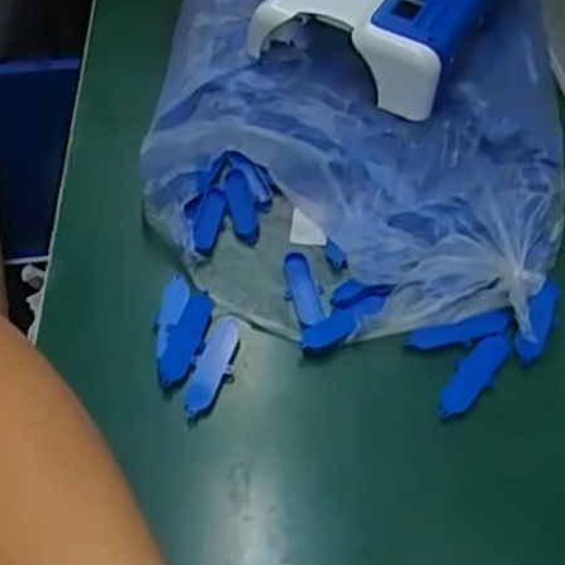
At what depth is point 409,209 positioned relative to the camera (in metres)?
0.450

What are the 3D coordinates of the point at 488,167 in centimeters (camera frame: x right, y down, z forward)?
(12.3, -6.8, 46.7)

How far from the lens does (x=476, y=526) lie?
348mm

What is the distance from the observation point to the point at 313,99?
493 millimetres

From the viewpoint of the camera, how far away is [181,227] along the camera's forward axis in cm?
45.5

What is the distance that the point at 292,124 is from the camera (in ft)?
1.581

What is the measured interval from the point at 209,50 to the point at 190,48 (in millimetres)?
15

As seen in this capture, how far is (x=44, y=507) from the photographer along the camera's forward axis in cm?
29.0

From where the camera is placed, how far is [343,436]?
14.88 inches

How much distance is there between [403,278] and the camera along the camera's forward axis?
41.4cm

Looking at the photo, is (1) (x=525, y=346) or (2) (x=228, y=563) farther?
(1) (x=525, y=346)

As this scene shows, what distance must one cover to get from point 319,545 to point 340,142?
23.1 centimetres

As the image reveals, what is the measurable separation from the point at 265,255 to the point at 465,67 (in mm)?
182

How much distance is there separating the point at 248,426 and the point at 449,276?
0.129m

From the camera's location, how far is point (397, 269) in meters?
0.421

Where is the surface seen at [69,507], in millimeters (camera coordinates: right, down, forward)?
(-79, 83, 292)

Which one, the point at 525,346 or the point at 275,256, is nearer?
the point at 525,346

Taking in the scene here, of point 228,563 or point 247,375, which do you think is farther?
point 247,375

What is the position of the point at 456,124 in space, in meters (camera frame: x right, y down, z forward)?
(0.104, -0.094, 0.464)

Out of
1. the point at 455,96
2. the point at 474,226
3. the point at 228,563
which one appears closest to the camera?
the point at 228,563

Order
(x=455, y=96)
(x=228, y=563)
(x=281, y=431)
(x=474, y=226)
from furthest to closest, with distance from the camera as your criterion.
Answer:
(x=455, y=96) → (x=474, y=226) → (x=281, y=431) → (x=228, y=563)

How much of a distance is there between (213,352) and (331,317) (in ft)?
0.214

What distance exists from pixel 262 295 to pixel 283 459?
0.332ft
